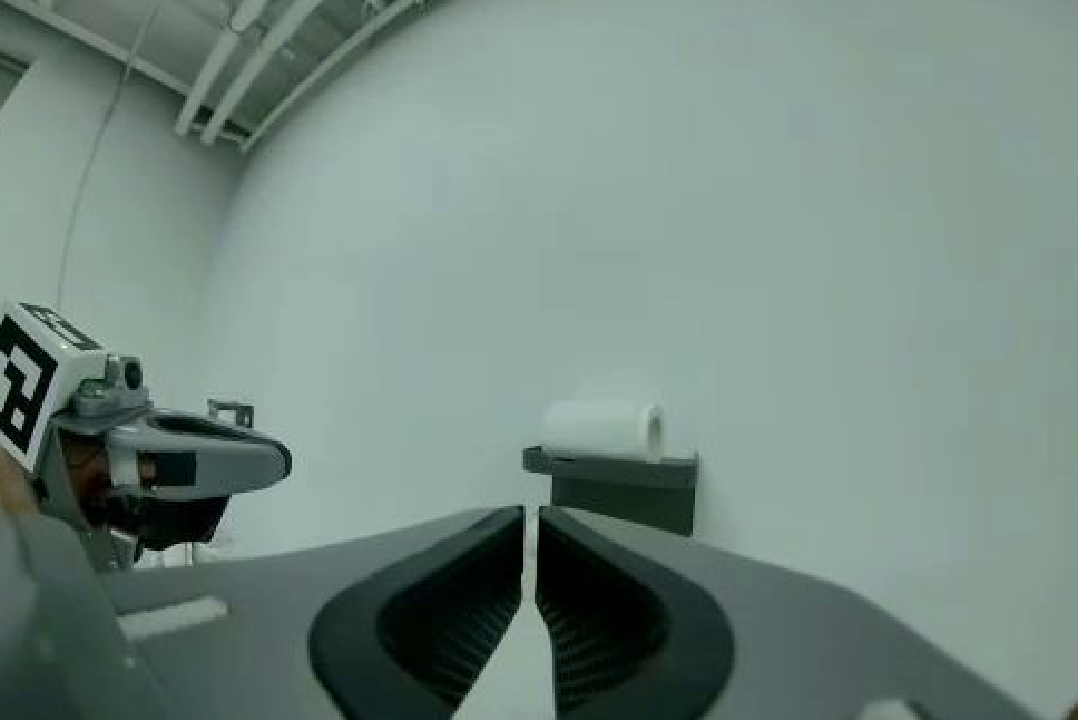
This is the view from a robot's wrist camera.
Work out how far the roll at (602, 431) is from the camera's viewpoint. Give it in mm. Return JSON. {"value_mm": 280}
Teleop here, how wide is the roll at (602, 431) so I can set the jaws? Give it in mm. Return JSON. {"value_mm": 48}
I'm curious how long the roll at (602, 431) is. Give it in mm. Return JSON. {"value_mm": 111}
